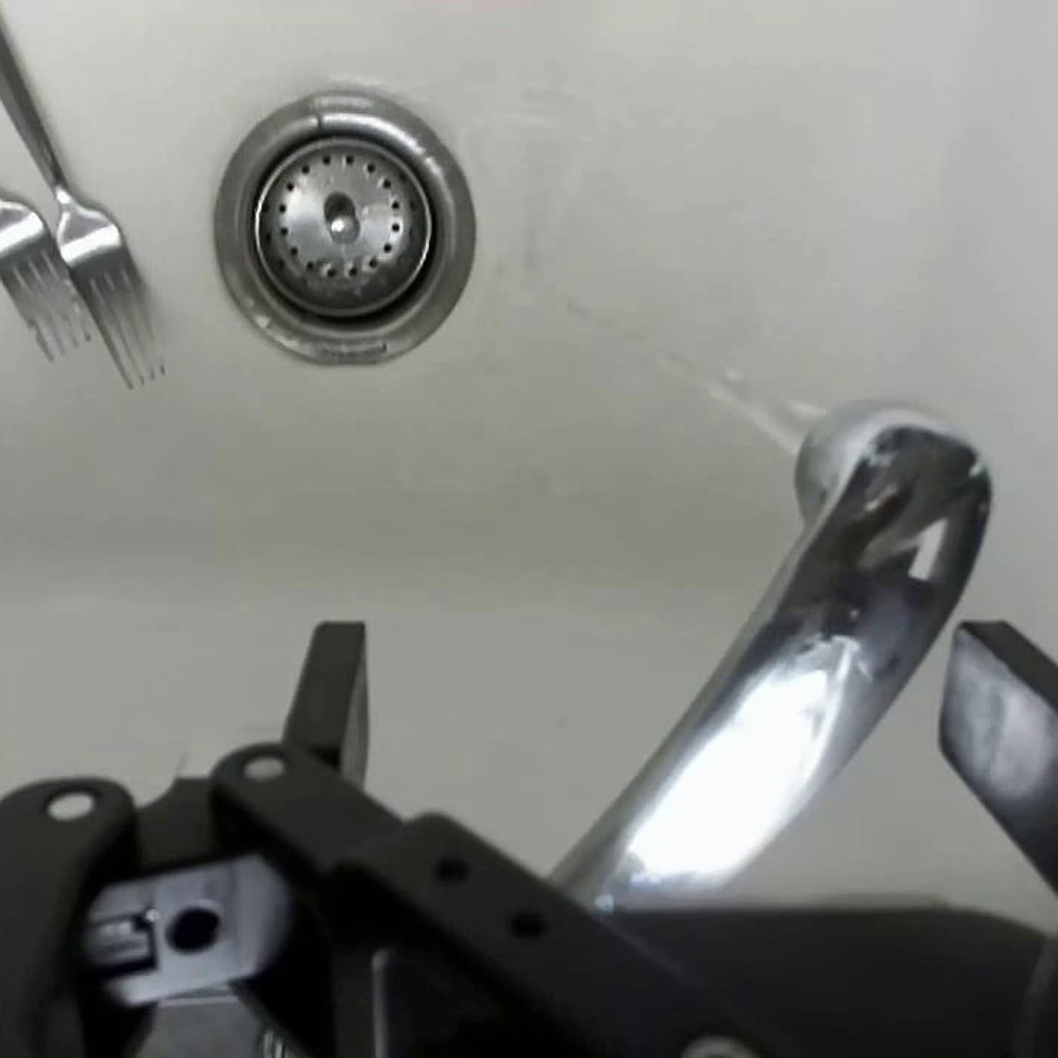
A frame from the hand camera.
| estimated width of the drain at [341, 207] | 113 mm |
